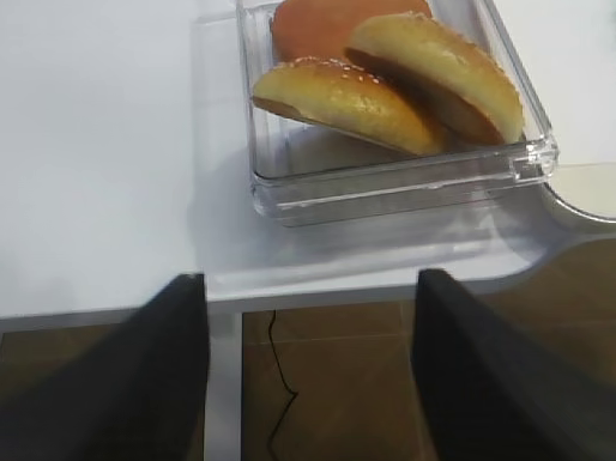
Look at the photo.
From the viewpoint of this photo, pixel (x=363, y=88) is 23.9 cm away.
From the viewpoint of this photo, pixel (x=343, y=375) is 107.9 cm away.
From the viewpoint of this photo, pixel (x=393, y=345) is 109.5 cm away.
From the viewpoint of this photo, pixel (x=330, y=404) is 105.8 cm away.
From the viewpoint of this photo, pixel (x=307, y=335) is 111.9 cm away.
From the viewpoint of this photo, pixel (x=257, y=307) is 28.7 cm away.
